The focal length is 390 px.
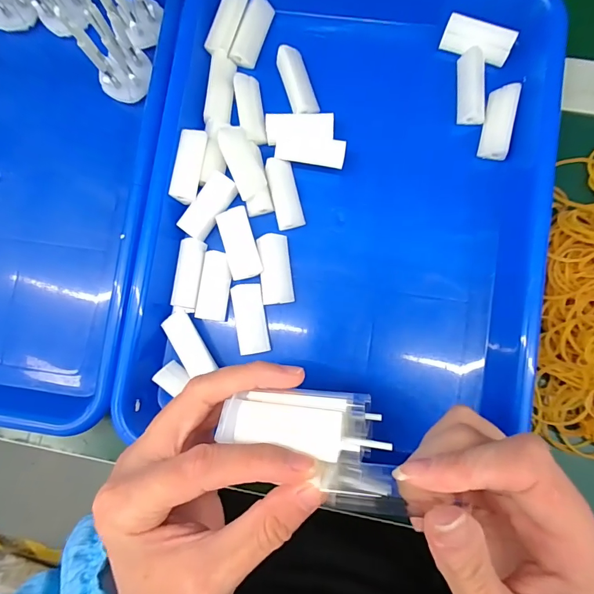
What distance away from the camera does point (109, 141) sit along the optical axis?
0.28m

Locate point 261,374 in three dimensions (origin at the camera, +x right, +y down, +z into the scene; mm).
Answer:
(-16, 34, 172)

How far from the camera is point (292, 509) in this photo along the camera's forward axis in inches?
5.91

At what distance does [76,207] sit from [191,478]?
8.75 inches

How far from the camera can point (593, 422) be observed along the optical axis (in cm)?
24.3

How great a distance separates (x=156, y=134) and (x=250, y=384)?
18.1cm

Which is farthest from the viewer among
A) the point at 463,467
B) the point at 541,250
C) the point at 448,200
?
the point at 448,200

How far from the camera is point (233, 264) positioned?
10.04 inches

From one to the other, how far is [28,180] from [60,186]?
0.03 meters

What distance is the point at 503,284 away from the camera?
0.812ft

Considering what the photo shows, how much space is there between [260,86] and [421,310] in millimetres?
192

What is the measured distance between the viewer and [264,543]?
14.6 cm

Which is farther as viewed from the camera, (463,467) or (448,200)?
(448,200)

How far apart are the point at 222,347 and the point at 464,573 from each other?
17.7cm

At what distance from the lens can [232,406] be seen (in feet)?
0.56

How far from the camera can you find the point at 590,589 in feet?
0.41

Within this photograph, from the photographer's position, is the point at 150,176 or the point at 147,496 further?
the point at 150,176

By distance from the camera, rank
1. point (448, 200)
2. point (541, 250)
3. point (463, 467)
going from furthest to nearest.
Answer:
point (448, 200), point (541, 250), point (463, 467)

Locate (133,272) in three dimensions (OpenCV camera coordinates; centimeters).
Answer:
(-10.4, -1.5, 24.6)

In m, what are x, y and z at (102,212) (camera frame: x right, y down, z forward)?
(-0.140, -0.061, 0.280)

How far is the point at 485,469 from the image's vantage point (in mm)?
132

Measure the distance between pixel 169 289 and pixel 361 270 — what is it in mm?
130

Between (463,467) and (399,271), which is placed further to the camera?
(399,271)
